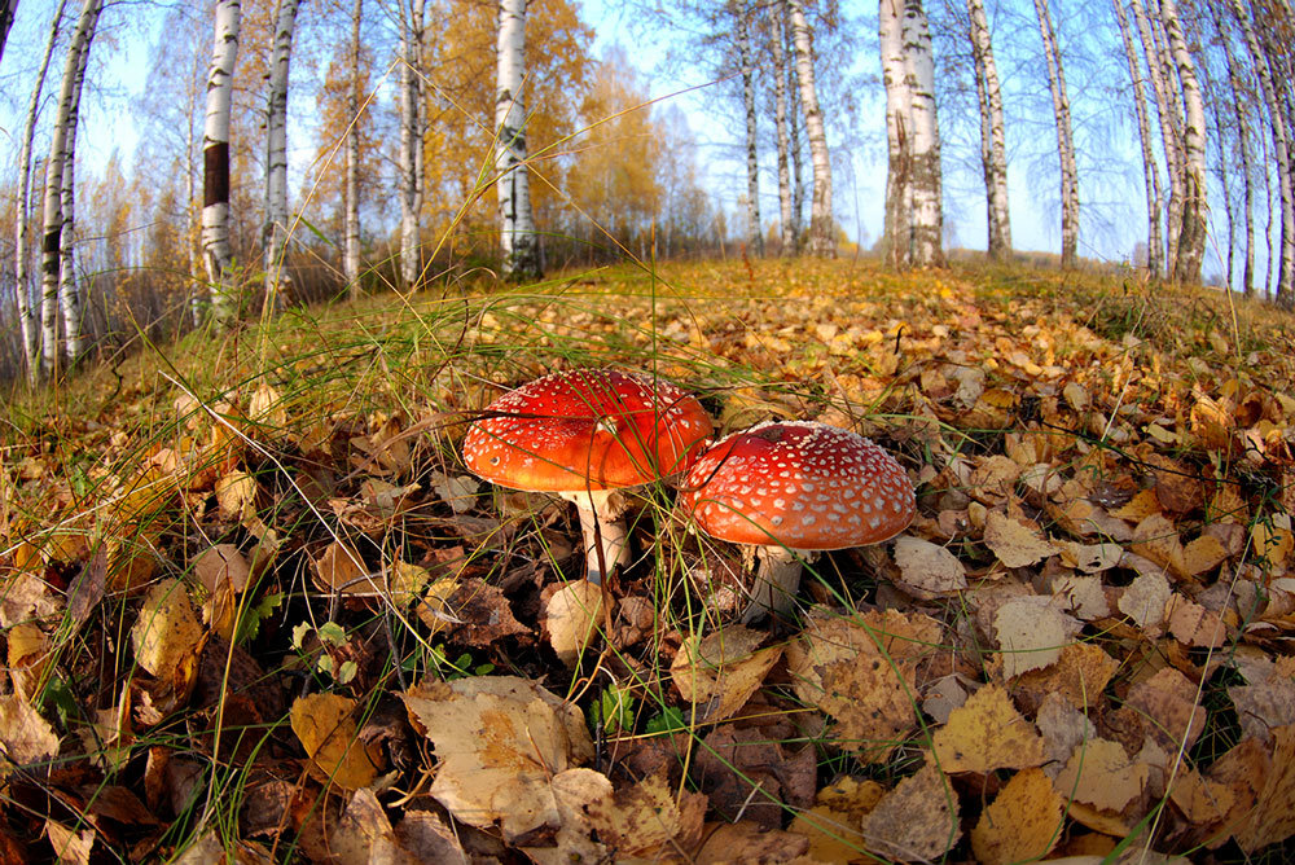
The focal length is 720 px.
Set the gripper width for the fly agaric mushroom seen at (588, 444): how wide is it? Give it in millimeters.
113 mm.
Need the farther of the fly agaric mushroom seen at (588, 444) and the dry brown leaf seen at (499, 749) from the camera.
The fly agaric mushroom.
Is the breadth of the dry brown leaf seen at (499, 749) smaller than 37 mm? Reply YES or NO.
NO.
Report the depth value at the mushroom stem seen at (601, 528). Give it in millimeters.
371 mm.
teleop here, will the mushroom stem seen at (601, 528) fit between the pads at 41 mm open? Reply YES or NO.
YES.
